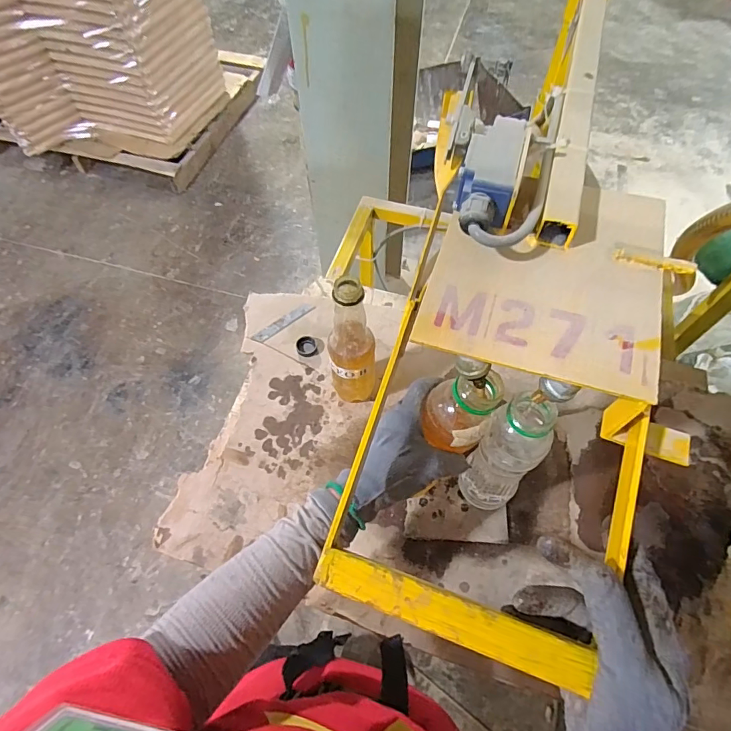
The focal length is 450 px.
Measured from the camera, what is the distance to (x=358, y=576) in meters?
0.293

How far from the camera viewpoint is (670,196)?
194.3cm

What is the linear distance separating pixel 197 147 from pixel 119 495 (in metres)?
1.555

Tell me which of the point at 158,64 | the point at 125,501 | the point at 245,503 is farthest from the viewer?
the point at 158,64

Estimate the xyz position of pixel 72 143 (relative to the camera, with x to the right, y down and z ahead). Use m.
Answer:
(-1.297, -0.983, 2.008)

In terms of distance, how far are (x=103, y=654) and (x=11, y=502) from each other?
1.335 m

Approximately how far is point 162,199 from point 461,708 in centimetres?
204.3

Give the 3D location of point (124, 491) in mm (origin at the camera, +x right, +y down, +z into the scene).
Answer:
(-701, 367, 1318)

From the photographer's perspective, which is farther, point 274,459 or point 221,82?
point 221,82

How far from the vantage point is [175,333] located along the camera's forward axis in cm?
160.4

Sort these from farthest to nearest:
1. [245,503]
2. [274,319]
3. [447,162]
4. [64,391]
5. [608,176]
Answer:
[608,176] > [64,391] > [274,319] > [245,503] > [447,162]

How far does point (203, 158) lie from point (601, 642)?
2301 millimetres

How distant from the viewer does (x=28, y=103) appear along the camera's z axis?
181.9 centimetres

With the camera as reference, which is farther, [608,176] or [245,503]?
[608,176]

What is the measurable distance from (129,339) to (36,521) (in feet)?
2.029

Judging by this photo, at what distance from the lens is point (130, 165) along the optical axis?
198.6 centimetres

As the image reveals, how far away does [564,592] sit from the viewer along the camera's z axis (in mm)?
296

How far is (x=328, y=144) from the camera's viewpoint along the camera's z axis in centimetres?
101.5

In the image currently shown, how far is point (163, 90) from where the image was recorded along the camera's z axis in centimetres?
189.7

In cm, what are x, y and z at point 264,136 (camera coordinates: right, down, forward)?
(-49.0, -110.7, 219.6)

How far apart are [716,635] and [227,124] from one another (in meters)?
2.452

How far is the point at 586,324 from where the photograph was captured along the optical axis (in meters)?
0.309
